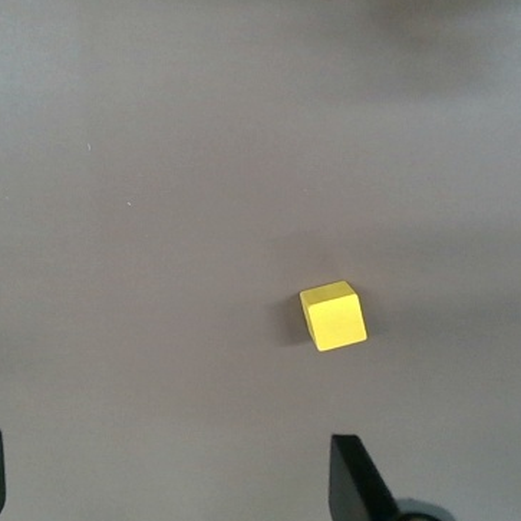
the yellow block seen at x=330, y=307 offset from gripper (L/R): right 12.9 cm
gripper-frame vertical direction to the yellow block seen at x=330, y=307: down
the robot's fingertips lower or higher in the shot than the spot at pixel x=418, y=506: higher
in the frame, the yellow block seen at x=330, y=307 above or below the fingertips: above
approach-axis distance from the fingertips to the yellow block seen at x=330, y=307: 35.7 cm
